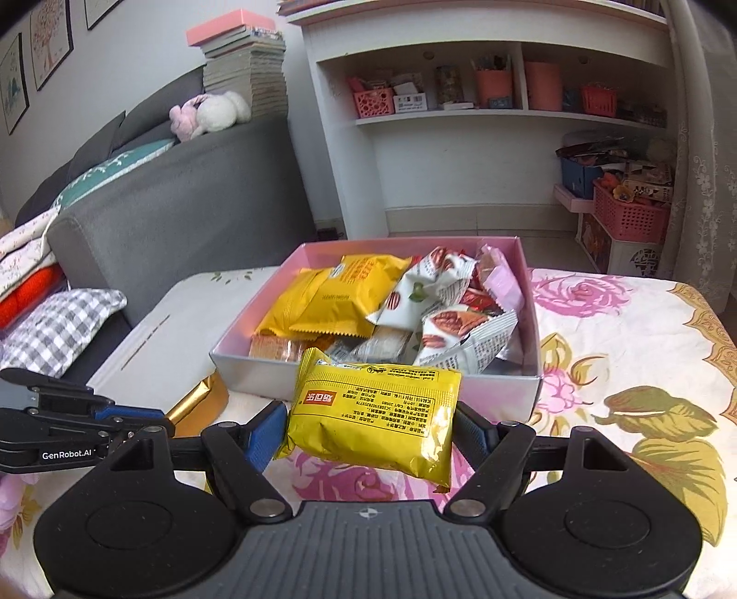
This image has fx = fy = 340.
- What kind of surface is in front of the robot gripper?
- It is a table covered with a white cloth patterned with pink flowers and leaves.
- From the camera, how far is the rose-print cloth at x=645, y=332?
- 245 millimeters
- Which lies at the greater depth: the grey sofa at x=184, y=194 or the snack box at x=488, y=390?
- the grey sofa
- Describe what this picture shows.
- A black gripper holds a yellow packet in front of an open pink box of wrapped snacks on a floral tablecloth, with a grey sofa and white shelves behind.
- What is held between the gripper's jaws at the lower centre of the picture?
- A yellow snack packet
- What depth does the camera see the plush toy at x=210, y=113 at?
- 660 millimeters
